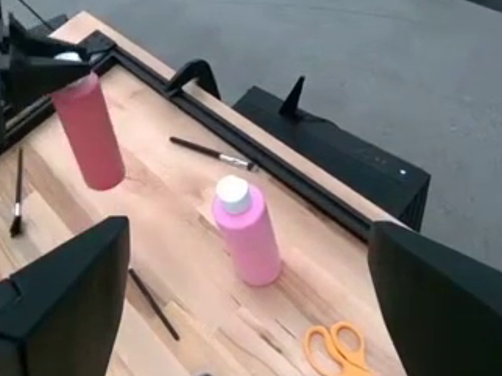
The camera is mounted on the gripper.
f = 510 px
> Is it wrong to say the pink bottle at (239, 202) isn't to the left of the orange scissors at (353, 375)?
yes
> To pass between the orange scissors and the pink bottle at (239, 202) without going around either, which side of the pink bottle at (239, 202) should the fingers skim past, right or left?
right
> Scanning this photo from bottom to top, which of the orange scissors or the pink bottle at (239, 202) do you reach last?
the pink bottle
